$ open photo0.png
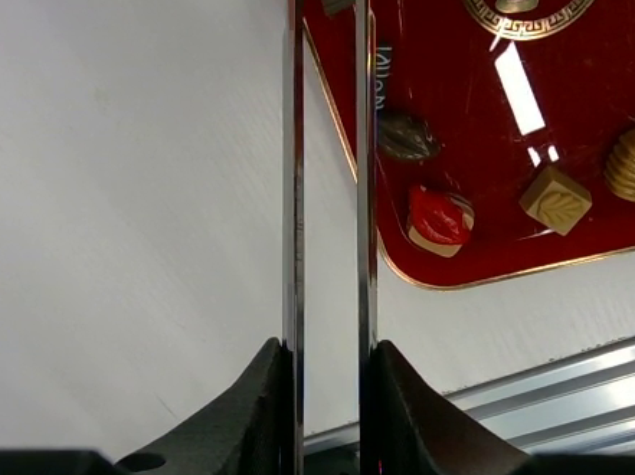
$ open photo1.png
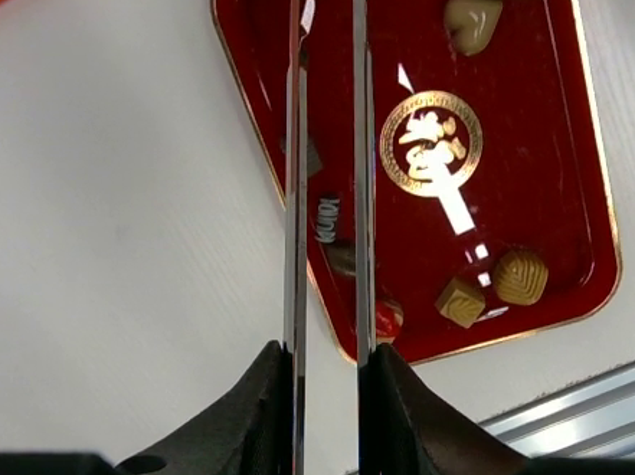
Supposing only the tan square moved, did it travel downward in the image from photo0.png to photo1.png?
yes

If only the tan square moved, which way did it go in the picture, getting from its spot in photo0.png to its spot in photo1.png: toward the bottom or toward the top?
toward the bottom

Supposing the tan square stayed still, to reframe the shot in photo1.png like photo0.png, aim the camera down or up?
down

